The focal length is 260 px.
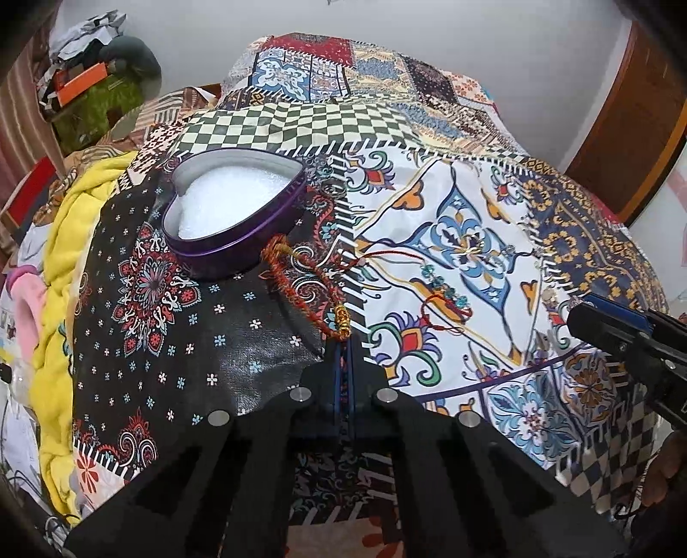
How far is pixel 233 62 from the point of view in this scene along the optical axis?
97.4cm

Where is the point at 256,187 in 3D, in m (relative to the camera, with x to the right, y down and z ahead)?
(-0.059, -0.060, 0.163)

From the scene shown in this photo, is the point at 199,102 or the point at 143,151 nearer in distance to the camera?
the point at 143,151

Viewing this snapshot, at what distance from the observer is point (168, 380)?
110 millimetres

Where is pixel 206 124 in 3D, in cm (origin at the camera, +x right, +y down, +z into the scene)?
(-14.2, -15.7, 21.1)

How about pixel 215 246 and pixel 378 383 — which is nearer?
pixel 378 383

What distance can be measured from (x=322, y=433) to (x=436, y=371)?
0.081 m

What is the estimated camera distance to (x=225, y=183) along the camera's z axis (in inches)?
6.45

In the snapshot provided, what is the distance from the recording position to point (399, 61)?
535 millimetres

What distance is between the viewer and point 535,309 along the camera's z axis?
6.44 inches

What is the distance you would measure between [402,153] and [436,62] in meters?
1.448

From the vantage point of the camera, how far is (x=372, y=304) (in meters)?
0.148

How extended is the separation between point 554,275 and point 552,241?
0.145 ft

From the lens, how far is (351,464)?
3.66 inches

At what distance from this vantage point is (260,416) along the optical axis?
6.9cm

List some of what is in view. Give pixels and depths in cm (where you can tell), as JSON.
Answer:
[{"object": "purple heart-shaped tin", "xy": [241, 247], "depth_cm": 13.7}, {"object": "red woven bracelet", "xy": [296, 283]}, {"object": "patchwork bedspread", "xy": [430, 129], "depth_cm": 27.0}, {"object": "wooden door", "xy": [636, 129]}, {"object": "yellow blanket", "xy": [65, 258]}]

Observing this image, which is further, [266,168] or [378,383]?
[266,168]

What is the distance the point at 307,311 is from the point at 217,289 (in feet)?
0.180
